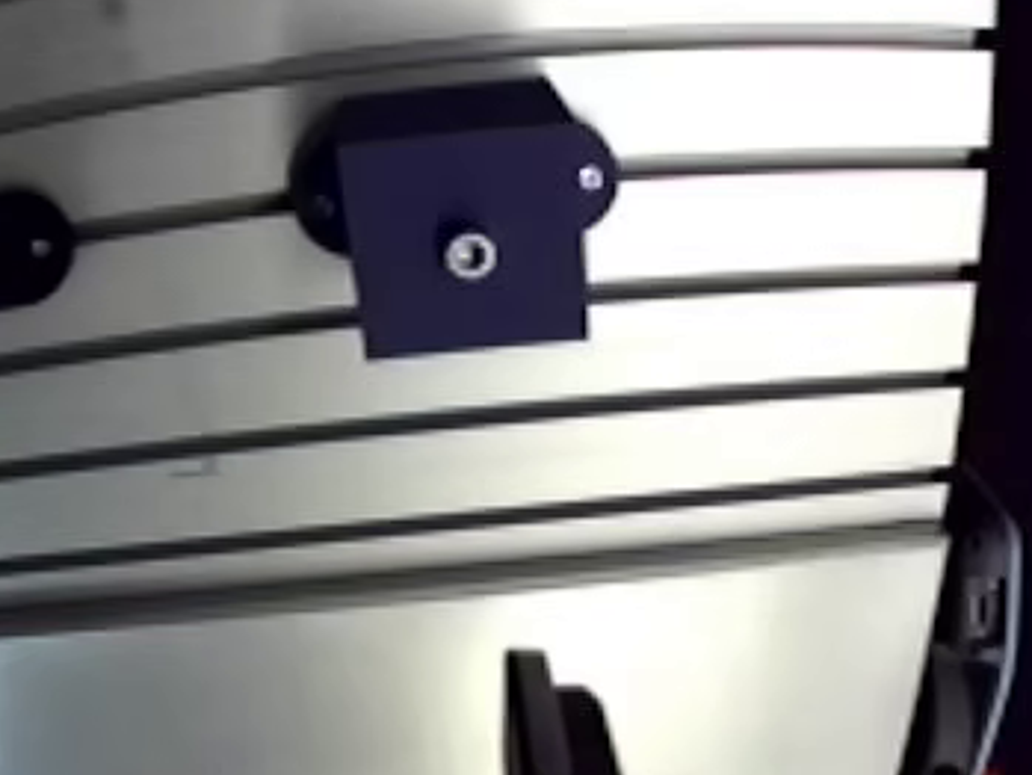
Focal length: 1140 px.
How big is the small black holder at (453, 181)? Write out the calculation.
Real size: about 11.1 cm
Edges: (310, 233), (610, 203)
Apparent size = sqrt((610 - 310)^2 + (233 - 203)^2) = 301 px
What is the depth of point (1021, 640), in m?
1.797
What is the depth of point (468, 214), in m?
0.343
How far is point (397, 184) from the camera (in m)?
0.336
